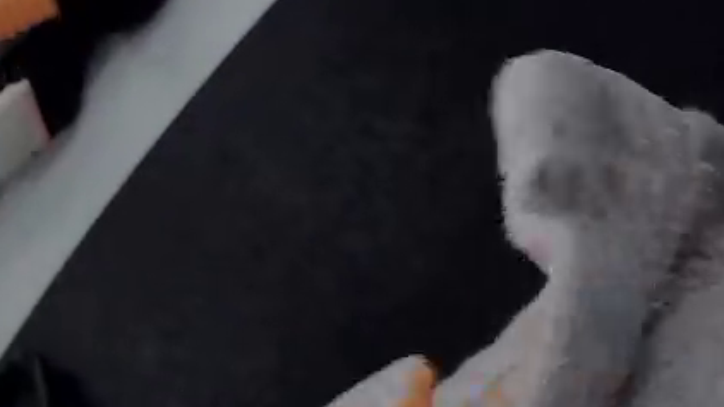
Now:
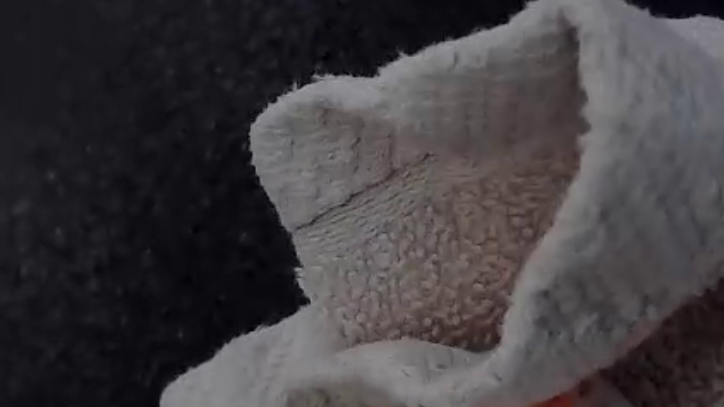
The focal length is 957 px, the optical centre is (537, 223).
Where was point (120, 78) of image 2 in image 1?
[322, 256]
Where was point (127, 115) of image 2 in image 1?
[338, 284]
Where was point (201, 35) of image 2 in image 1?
[383, 222]
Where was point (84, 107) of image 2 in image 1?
[295, 279]
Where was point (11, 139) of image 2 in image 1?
[229, 305]
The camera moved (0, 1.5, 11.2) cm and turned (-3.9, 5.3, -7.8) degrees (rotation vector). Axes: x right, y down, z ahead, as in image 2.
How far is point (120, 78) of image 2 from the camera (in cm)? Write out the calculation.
In image 1: (322, 256)
Lens distortion: too large to triangulate
Depth by eye ≈ 23.4 cm
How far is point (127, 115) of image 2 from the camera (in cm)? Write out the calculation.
In image 1: (338, 284)
Lens distortion: too large to triangulate
Depth by eye ≈ 22.2 cm
